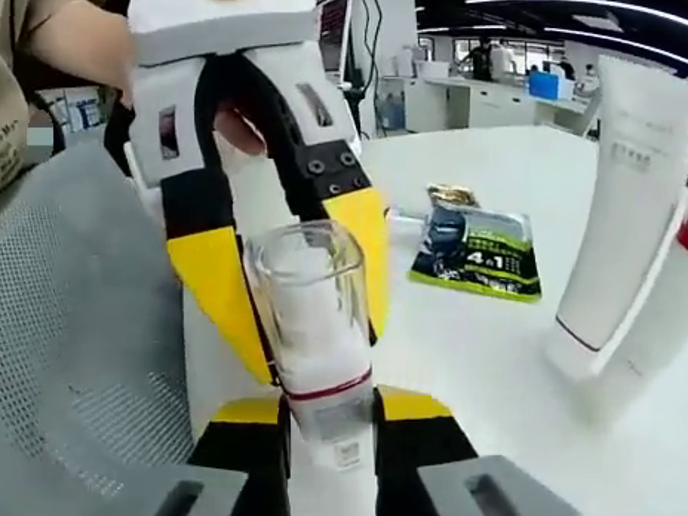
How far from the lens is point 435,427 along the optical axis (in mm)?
80

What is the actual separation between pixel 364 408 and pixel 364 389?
11mm

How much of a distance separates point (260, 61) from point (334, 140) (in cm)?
5.2

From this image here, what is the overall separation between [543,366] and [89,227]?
37.4 centimetres

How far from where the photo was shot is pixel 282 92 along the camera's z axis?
4.26 inches

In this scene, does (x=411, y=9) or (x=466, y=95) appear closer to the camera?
(x=466, y=95)

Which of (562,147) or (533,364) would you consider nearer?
(533,364)

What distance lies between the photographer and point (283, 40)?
112 mm

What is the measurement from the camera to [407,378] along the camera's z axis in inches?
7.07

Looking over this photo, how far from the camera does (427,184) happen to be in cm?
43.3

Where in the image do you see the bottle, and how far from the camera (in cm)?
(312, 313), 7.3 cm

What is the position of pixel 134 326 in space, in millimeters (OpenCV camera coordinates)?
(-165, 56, 202)

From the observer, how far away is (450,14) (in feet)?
12.844

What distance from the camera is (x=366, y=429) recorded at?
0.341 feet

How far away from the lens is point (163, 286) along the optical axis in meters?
0.268

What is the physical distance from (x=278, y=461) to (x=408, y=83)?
389.0 centimetres

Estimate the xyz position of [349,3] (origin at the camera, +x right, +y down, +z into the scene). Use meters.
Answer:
(0.016, -0.530, 0.491)

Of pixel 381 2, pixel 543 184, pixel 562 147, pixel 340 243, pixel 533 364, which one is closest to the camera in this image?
pixel 340 243
